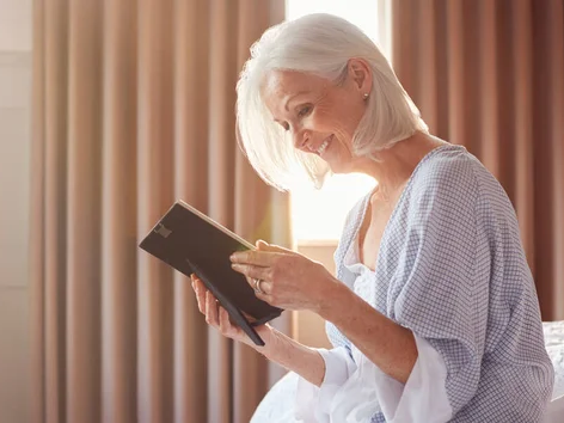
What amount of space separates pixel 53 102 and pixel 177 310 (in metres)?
0.89

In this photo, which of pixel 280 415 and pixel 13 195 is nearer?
pixel 280 415

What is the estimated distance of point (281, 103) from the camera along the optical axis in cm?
137

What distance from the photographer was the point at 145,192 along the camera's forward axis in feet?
8.88

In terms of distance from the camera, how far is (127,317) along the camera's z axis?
2.77 m

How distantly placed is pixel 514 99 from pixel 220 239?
6.53 ft

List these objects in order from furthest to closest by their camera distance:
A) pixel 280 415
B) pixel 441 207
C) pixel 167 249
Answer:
pixel 280 415 > pixel 167 249 > pixel 441 207

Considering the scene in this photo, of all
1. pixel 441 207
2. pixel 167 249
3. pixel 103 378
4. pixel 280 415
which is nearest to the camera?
pixel 441 207

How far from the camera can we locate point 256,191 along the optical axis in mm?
2760

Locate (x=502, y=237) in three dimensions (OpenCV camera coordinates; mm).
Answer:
(346, 40, 1142)

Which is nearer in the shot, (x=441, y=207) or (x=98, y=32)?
(x=441, y=207)

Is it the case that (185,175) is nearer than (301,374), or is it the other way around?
(301,374)

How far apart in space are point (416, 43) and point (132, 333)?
1.57 metres

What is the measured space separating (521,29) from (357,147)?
71.8 inches

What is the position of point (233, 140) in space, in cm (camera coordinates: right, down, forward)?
(-18, -27, 276)

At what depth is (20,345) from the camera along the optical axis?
2.88m

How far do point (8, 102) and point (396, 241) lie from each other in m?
2.17

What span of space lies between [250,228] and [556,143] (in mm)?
1249

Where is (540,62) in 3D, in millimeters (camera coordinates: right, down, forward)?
(1046, -602, 2933)

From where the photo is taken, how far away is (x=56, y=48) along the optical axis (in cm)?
272

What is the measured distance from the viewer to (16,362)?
288 cm

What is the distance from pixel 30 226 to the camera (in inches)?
107

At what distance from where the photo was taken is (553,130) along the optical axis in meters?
2.86
